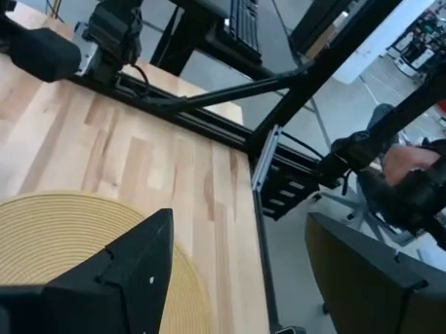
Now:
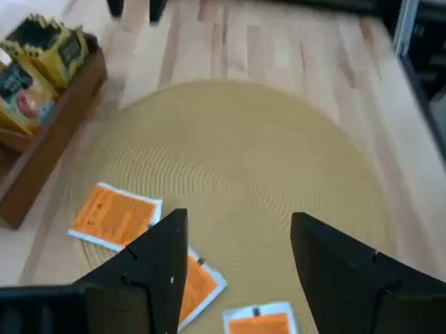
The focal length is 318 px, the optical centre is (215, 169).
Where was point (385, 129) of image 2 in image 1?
[228, 265]
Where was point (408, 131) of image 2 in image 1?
[245, 268]
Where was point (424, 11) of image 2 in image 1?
[278, 154]
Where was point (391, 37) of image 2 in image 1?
[251, 173]
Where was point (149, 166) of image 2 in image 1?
out of view
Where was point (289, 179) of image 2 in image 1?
hidden
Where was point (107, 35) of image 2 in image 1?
out of view
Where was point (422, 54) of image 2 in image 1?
[274, 186]
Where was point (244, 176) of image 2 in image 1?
hidden
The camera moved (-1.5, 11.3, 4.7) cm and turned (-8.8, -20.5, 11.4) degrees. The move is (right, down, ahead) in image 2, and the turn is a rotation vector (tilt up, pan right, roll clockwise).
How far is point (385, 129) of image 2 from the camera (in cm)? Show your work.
Match in image 1: (228, 265)
Lens distortion: small
With the camera's turn undone = (228, 265) rotated by (8.8, 20.5, -11.4) degrees = (361, 203)
Parallax in y = 203 - 129 = 74 px
Pixels from centre = 203 - 169 = 34 px
Depth = (focal length * move down - pixels from centre * move ahead) / parallax = (318 * 11.3 - 34 * 4.7) / 74 = (3593.4 - 159.8) / 74 = 3433.6 / 74 = 46.4 cm
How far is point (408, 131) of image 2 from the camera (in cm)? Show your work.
Match in image 1: (245, 268)
Lens distortion: small
With the camera's turn undone = (245, 268) rotated by (8.8, 20.5, -11.4) degrees = (382, 204)
Parallax in y = 204 - 131 = 73 px
Pixels from centre = 204 - 169 = 35 px
Depth = (focal length * move down - pixels from centre * move ahead) / parallax = (318 * 11.3 - 35 * 4.7) / 73 = (3593.4 - 164.5) / 73 = 3428.9 / 73 = 47.0 cm
